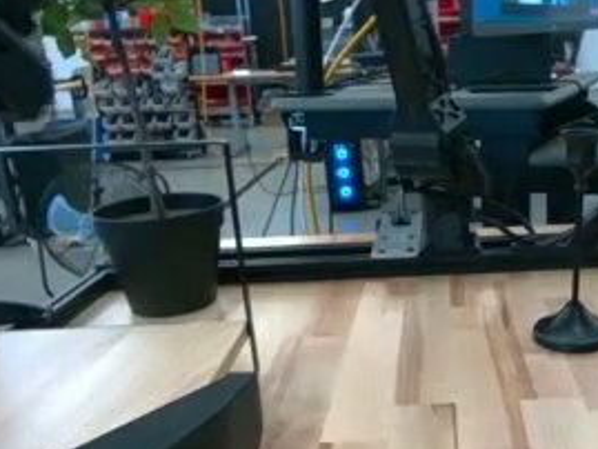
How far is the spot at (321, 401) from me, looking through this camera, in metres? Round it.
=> approximately 0.48 metres
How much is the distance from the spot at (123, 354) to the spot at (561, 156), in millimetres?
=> approximately 578 millimetres
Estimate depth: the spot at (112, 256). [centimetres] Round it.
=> approximately 69 centimetres
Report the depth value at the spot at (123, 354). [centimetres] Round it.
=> approximately 56 centimetres
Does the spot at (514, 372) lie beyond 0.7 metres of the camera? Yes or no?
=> no
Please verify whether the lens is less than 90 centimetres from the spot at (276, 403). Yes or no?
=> yes
